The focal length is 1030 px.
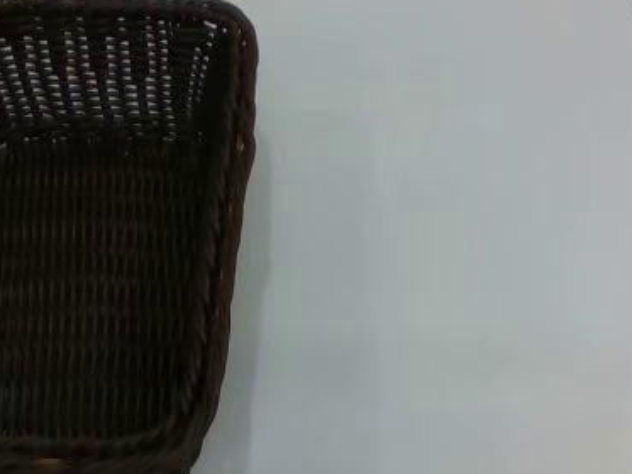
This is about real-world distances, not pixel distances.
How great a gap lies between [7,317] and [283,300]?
148 millimetres

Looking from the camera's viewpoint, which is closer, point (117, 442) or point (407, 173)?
point (117, 442)

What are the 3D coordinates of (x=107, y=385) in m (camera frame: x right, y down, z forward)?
(-0.106, 0.075, 0.514)

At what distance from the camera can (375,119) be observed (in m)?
0.643

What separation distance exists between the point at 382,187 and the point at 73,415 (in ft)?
0.739

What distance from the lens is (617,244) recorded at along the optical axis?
1.942ft

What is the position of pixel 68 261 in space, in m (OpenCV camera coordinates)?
(-0.136, 0.013, 0.561)

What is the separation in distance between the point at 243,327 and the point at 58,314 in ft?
0.324

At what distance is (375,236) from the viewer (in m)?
0.588

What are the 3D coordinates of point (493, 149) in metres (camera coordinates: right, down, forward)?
(0.105, -0.052, 0.631)

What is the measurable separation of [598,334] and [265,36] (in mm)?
289

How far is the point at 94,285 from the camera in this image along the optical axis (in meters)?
0.552

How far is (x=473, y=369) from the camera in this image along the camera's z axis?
0.536m

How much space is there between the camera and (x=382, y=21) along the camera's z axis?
0.697 meters

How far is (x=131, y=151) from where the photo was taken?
61.2cm

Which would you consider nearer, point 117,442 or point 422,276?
point 117,442

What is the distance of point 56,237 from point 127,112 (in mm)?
92

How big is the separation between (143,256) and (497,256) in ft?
0.645

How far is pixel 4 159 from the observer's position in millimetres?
604

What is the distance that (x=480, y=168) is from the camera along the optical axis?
0.622 metres

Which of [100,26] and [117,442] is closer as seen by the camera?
[117,442]
